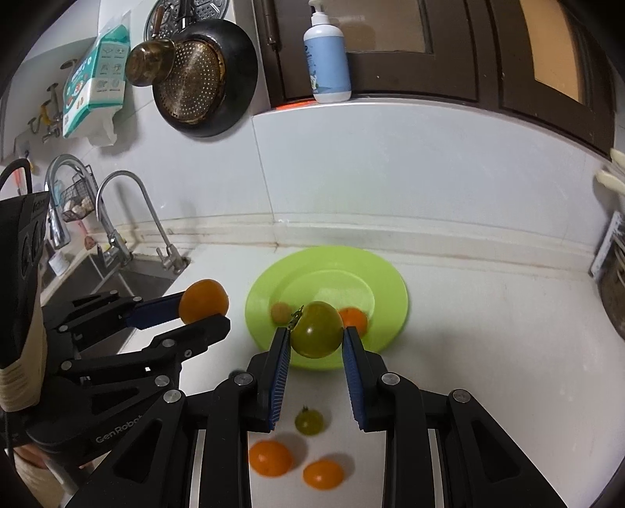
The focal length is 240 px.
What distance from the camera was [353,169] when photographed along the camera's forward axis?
1.119 ft

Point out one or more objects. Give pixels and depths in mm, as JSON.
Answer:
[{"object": "small yellowish fruit", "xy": [279, 311], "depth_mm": 296}, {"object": "small green tomato", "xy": [309, 421], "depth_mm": 189}, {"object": "lime green plate", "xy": [387, 289], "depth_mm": 316}, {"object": "small orange fruit", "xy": [354, 317], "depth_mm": 261}]

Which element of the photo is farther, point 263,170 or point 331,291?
point 263,170

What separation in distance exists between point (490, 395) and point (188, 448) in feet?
0.929

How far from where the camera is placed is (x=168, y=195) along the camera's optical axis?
1.546 feet

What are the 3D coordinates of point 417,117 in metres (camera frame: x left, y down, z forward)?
(-0.139, -0.207, 0.261)

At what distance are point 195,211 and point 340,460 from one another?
527 mm

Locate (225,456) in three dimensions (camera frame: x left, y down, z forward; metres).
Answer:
(0.022, 0.045, 0.042)

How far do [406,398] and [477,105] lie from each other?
431 mm

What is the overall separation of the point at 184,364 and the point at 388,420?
0.302 meters

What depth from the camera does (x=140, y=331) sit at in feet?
1.058

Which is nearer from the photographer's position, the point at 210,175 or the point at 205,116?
the point at 205,116

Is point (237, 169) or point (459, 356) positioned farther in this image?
point (237, 169)

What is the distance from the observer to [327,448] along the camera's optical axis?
184 mm

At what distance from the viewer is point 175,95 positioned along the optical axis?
0.872ft

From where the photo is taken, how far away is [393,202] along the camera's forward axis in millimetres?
358

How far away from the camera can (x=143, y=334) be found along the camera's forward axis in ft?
1.042

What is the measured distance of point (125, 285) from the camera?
47.2 centimetres
